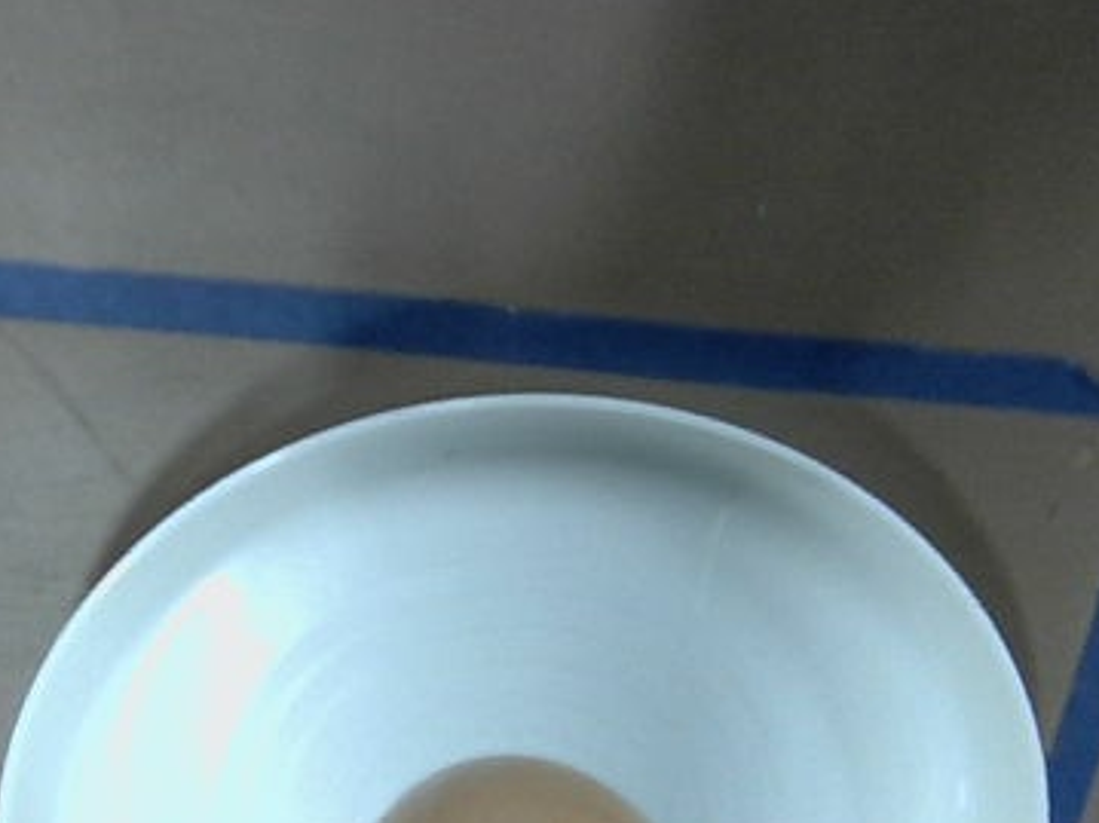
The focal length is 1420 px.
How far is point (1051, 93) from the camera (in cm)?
21.8
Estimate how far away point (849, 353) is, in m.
0.233
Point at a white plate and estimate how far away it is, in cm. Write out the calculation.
Location: (632, 592)
Edge pixels: (11, 750), (1030, 714)
Size in pixels = sqrt((1030 - 11)^2 + (750 - 714)^2) = 1020 px
True size ≈ 17.1 cm
Depth = focal length * true size / size in pixels = 1420 * 17.1 / 1020 = 23.8 cm
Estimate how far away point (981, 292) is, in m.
0.229
